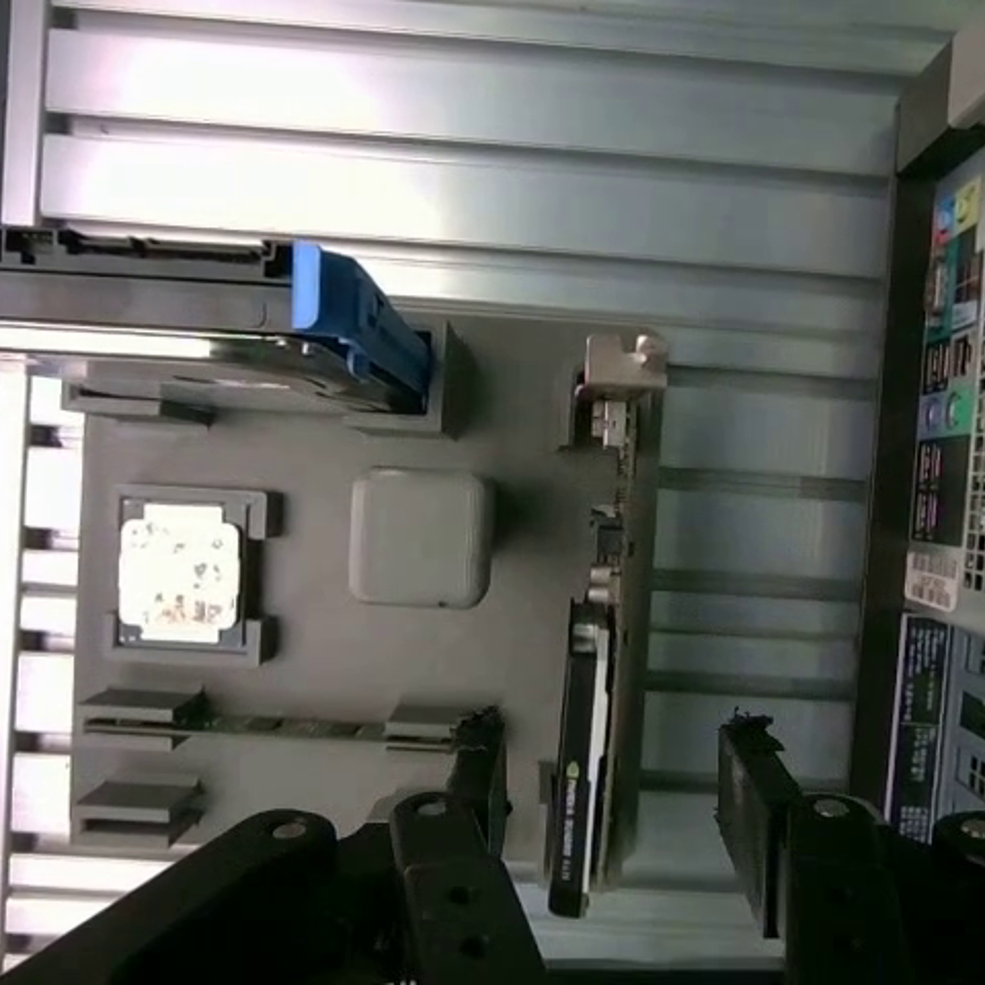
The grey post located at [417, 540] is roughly 1.2 inches across.
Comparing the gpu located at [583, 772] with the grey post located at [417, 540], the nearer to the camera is the grey post.
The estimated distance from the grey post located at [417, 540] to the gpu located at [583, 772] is 4.1 inches.
